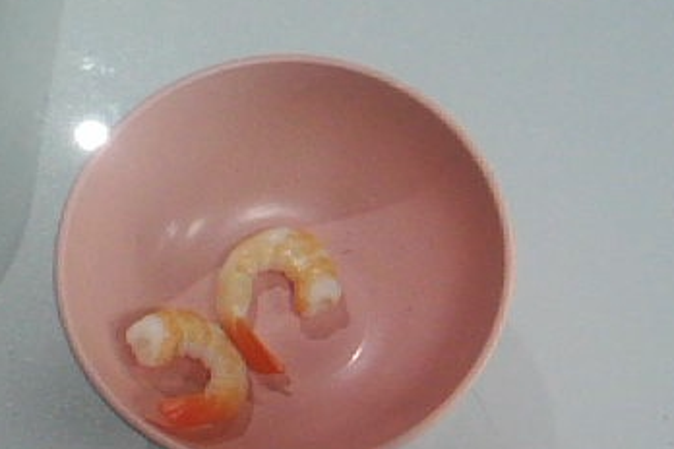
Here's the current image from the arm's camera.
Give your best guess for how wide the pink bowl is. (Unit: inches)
5.3 inches.

